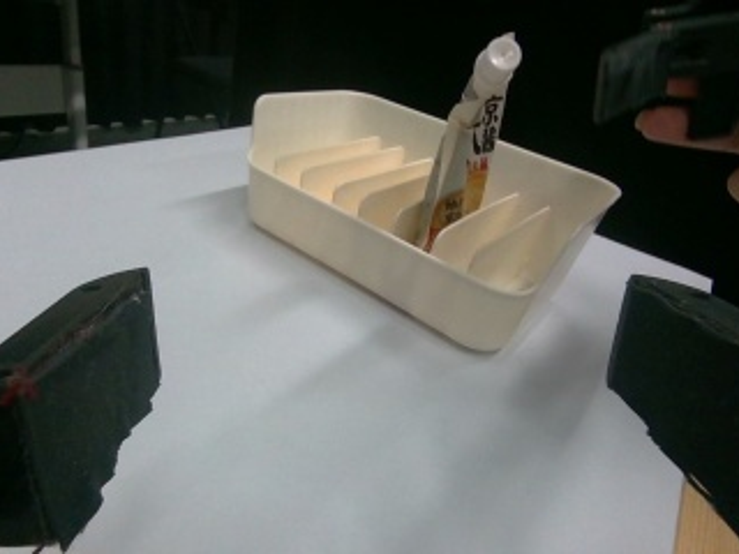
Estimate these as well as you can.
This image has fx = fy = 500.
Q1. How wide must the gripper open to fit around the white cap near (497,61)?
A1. 1.9 cm

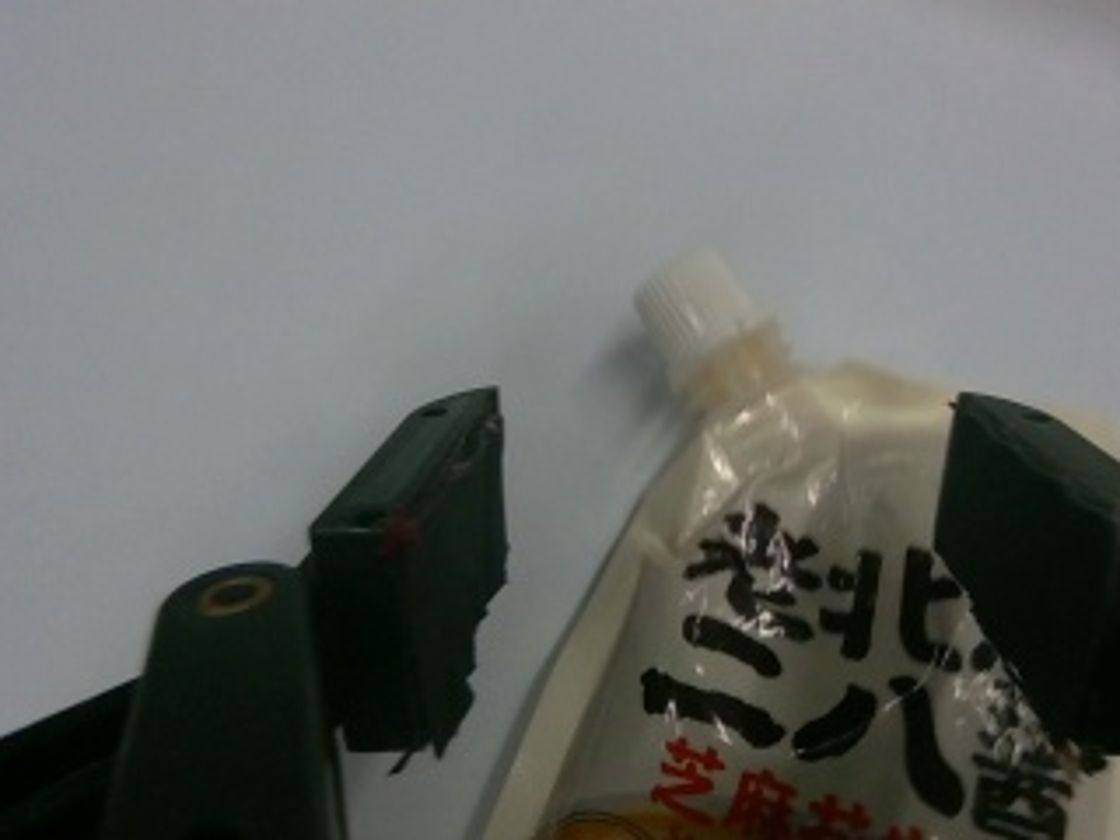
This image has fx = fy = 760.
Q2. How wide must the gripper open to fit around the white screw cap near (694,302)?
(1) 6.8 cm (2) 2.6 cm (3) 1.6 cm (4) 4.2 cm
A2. (3) 1.6 cm

